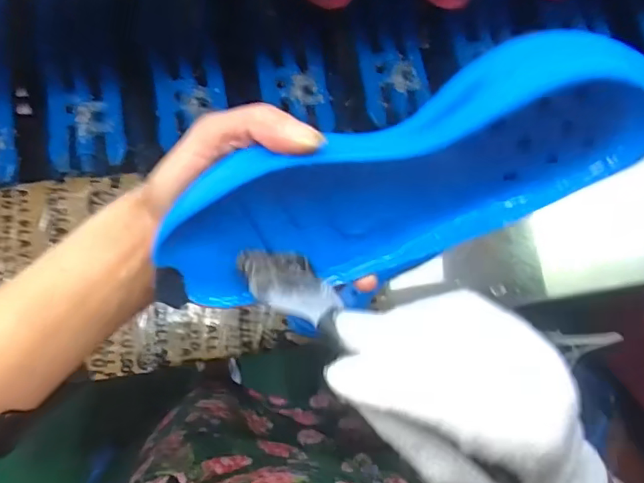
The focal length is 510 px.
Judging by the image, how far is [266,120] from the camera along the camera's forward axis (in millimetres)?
227

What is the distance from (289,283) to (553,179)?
14.5 cm

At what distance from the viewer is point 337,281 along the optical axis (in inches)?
11.33

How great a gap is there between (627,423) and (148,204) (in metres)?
0.912

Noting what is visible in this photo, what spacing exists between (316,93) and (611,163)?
0.506 metres

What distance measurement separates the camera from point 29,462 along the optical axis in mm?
1056

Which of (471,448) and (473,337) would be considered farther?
(473,337)

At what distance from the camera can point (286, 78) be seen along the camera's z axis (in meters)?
0.694

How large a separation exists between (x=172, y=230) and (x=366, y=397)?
12.0 centimetres

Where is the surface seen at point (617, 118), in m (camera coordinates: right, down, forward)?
(0.135, -0.056, 0.225)

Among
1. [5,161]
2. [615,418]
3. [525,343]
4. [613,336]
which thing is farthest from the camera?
[615,418]

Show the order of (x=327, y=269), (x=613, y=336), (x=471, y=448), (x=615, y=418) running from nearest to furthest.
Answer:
1. (x=471, y=448)
2. (x=327, y=269)
3. (x=613, y=336)
4. (x=615, y=418)

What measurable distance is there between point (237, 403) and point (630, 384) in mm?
682

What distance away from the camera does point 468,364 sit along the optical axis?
0.227 metres

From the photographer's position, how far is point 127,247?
0.265 meters

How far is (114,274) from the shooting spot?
0.266 meters

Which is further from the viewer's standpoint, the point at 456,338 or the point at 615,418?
the point at 615,418

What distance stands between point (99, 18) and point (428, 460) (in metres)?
0.705

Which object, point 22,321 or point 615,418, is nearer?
point 22,321

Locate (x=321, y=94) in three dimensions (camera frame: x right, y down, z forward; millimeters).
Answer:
(-1, -201, 692)

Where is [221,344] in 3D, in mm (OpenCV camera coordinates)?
(-116, 120, 597)

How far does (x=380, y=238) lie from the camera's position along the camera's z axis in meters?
0.278

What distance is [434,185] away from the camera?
254 millimetres
